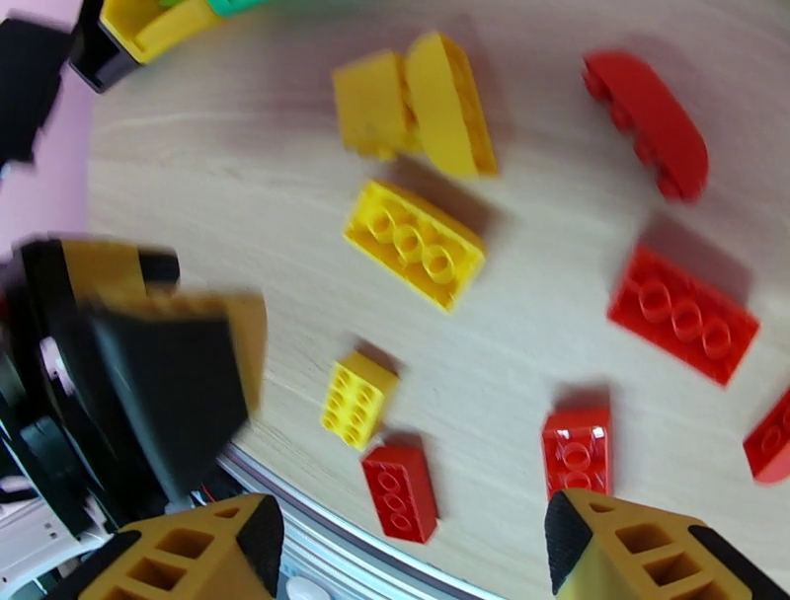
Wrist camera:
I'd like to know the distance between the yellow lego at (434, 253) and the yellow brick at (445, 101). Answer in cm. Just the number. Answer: 6.6
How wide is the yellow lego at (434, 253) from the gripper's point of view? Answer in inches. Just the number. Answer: 1.3
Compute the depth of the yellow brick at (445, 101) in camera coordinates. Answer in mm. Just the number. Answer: 145
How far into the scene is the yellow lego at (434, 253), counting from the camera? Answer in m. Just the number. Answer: 0.179
